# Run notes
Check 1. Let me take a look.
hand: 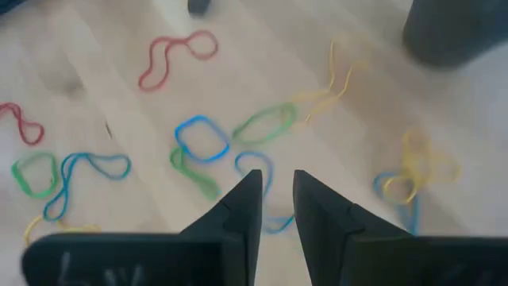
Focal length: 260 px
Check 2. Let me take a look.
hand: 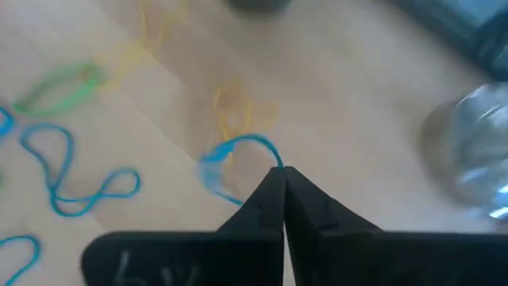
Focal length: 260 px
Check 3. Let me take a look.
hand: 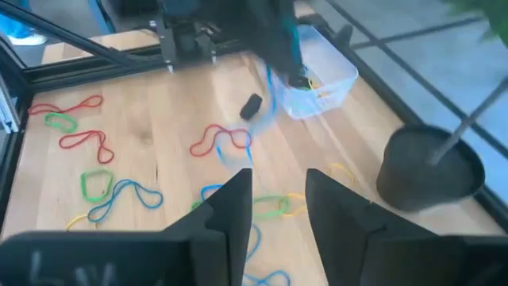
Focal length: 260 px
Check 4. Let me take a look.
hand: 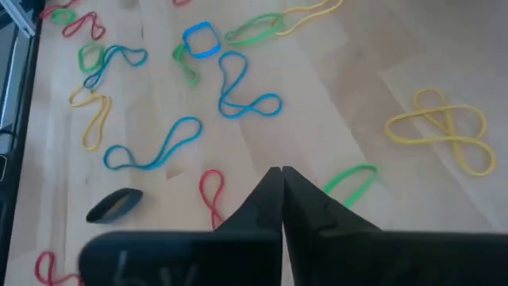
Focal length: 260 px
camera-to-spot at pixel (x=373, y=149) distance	22 centimeters
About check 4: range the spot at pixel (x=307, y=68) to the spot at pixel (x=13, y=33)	65 centimeters
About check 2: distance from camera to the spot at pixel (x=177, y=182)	24 centimeters
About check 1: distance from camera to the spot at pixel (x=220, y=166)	29 centimeters
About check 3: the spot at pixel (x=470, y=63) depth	200 centimeters
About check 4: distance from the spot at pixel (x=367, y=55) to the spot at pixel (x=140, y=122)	27 centimeters
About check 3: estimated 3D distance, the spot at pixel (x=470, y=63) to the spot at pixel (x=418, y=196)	233 centimeters
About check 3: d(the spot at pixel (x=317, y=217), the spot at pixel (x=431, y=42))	273 centimeters
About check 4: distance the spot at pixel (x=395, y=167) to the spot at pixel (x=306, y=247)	17 centimeters
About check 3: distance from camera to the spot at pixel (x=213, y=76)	60 centimeters
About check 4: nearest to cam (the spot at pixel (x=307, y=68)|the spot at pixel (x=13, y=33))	The spot at pixel (x=307, y=68)
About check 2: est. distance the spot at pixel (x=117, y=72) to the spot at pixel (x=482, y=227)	40 centimeters
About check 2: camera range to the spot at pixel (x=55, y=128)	24 centimeters
